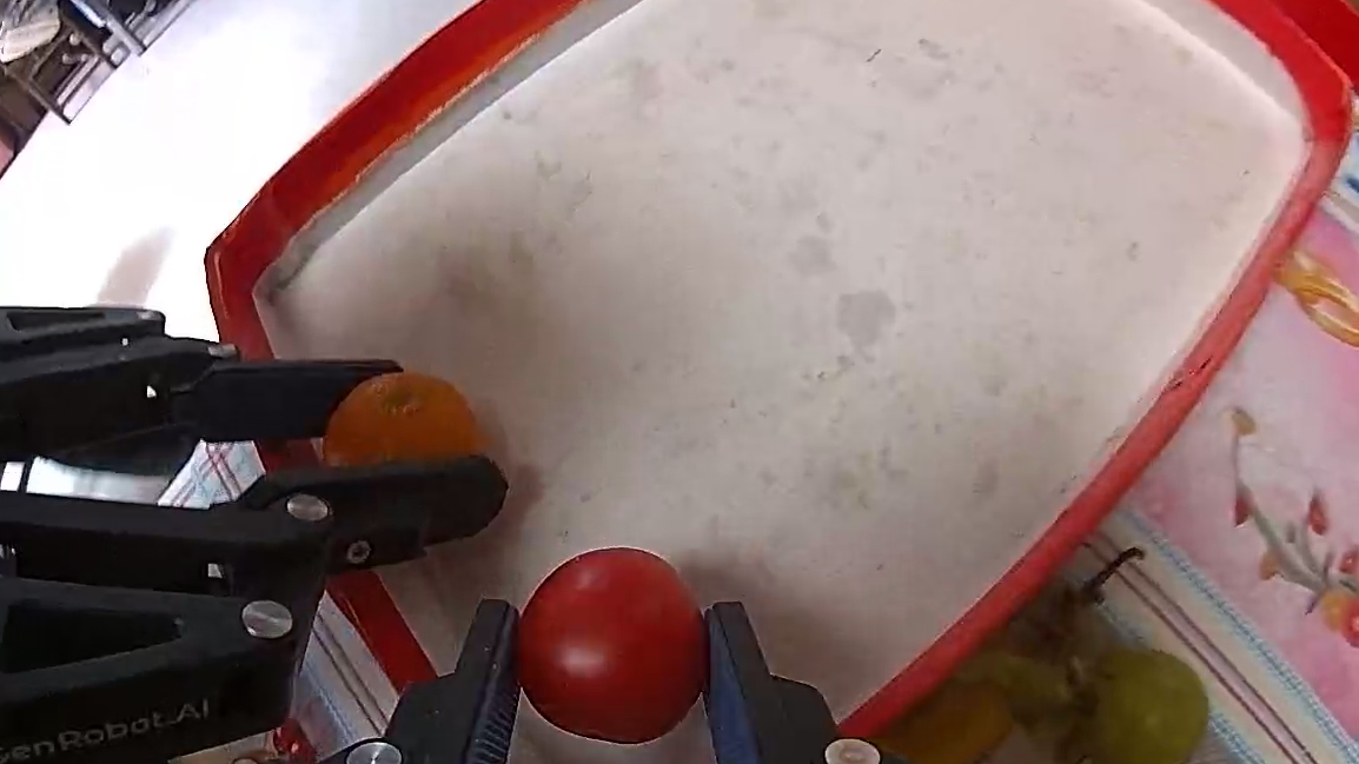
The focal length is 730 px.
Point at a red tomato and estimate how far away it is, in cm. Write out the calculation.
Position in the image: (616, 626)
Edges: (612, 549), (612, 741)
Size in pixels = 741 − 549 = 192 px
Real size ≈ 3.1 cm
Distance from the camera = focal length × real size ÷ size in pixels = 730 × 3.1 ÷ 192 = 11.8 cm
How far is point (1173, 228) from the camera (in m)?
0.14
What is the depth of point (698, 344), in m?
0.16
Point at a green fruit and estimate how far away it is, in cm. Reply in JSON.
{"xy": [1146, 728], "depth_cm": 9.6}
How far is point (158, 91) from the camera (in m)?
2.18
